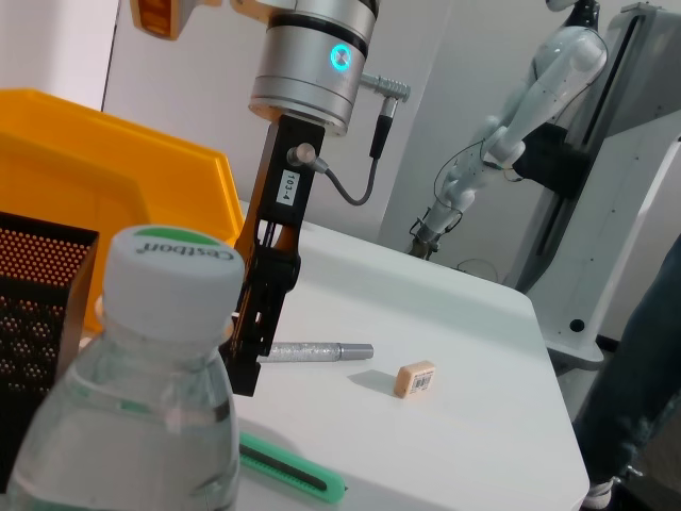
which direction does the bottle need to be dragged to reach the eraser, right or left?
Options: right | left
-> right
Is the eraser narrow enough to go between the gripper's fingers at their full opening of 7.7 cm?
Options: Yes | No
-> Yes
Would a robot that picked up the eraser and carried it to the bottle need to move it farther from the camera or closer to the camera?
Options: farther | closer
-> closer
